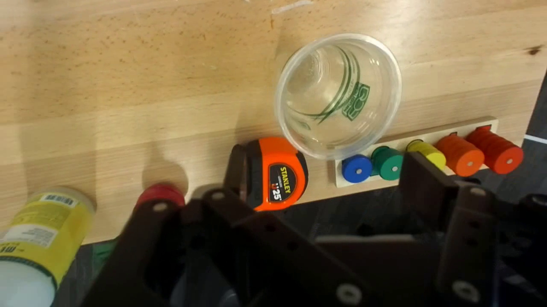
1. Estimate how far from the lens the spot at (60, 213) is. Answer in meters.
0.322
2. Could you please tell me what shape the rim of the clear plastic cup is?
The rim of the clear plastic cup is round.
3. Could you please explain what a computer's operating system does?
An operating system manages a computer's hardware and lets other programs run on it.
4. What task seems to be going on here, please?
The gripper seems to be reaching towards objects on a wooden table, perhaps to pick one up.
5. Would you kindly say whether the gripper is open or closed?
It appears to be open.
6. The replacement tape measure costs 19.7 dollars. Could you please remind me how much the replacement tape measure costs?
19.7 dollars
